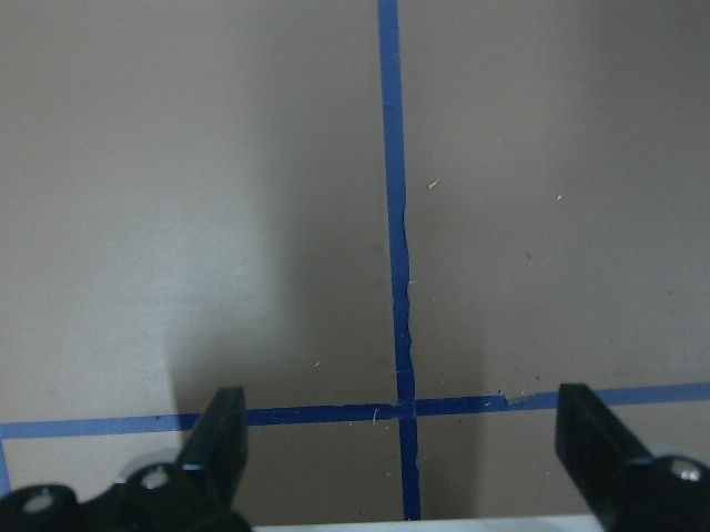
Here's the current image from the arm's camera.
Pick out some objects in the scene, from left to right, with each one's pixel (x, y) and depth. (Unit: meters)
- blue tape: [4, 478], 0.306 m
- blue tape: [377, 411], 0.292 m
- blue tape: [392, 99], 0.263 m
- blue tape: [690, 392], 0.285 m

